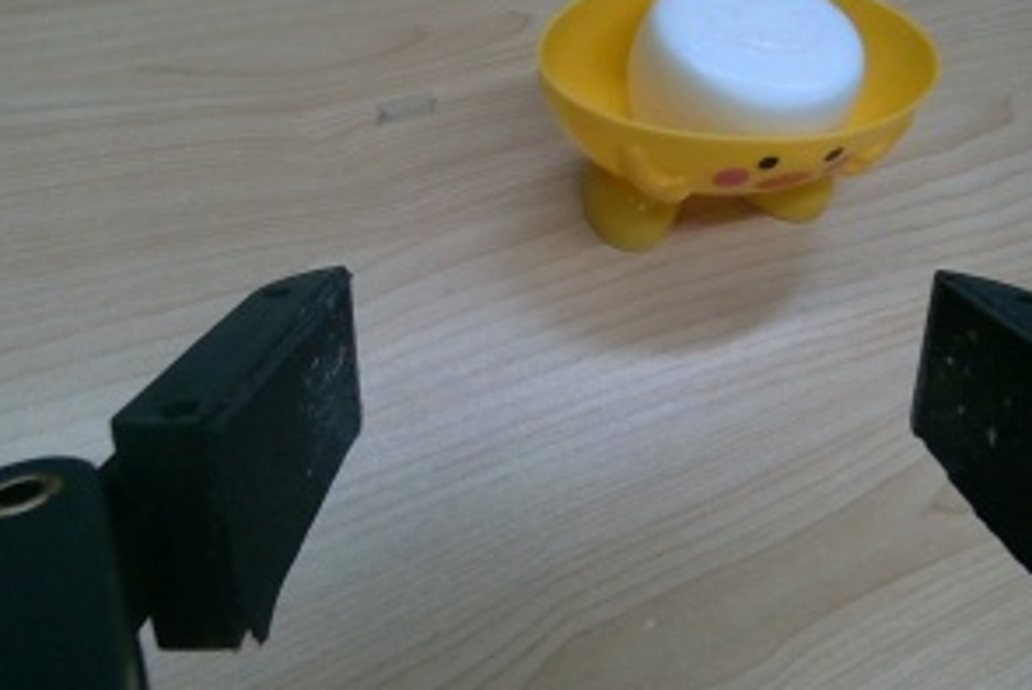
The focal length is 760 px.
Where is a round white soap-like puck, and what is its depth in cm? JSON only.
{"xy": [746, 50], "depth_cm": 20.6}
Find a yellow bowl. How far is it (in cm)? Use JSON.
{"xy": [659, 162], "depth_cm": 20.2}
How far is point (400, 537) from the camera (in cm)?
18.1
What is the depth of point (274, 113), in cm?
25.1
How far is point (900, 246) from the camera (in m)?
0.26
